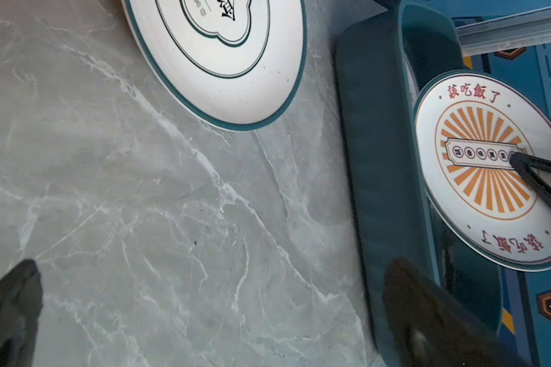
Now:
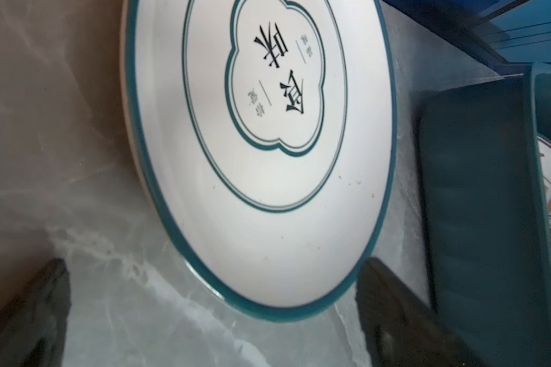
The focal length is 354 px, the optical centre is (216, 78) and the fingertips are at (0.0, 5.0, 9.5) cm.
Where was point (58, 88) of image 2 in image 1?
out of view
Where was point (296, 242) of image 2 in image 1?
[231, 96]
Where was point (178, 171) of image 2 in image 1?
[152, 33]
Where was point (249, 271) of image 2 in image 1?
[200, 97]
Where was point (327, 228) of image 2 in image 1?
[254, 94]
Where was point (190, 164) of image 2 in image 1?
[158, 32]
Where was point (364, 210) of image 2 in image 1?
[281, 88]
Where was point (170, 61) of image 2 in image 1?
out of view
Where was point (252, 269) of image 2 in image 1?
[202, 98]
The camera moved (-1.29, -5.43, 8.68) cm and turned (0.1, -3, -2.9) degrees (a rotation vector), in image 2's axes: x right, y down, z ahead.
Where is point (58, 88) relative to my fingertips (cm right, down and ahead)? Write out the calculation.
Same point in image 1: out of view, so can't triangulate
Depth by eye ≈ 10.4 cm
Right of the camera = (x - centre x) * depth / focal length = (58 - 216) * 10.4 / 354 = -4.6 cm
Down from the camera = (y - centre y) * depth / focal length = (88 - 78) * 10.4 / 354 = 0.3 cm
From the fingertips = (right, down, depth) - fingertips = (-4.6, 0.3, 10.4) - (0.0, 5.0, 9.5) = (-4.6, -4.7, 0.9) cm
Between the fingers? no
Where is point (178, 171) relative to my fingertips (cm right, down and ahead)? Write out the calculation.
Same point in image 1: (152, 33)
Lens distortion: small
Corrected for the turn = (152, 33) rotated by (-0.1, 3, 2.9) degrees = (173, 31)
Disparity in y = 31 - 171 = -140 px
Pixels from centre = 31 - 78 = -47 px
Depth = (focal length * move down - pixels from centre * move ahead) / disparity = (354 * (-5.43) - (-47) * 8.68) / (-140) = (-1922.22 - (-407.96)) / (-140) = -1514.26 / (-140) = 10.8 cm
Right of the camera = (x - centre x) * depth / focal length = (178 - 216) * 10.8 / 354 = -1.2 cm
Down from the camera = (y - centre y) * depth / focal length = (171 - 78) * 10.8 / 354 = 2.8 cm
From the fingertips = (right, down, depth) - fingertips = (-1.2, 2.8, 10.8) - (0.0, 5.0, 9.5) = (-1.2, -2.2, 1.3) cm
Between the fingers? no
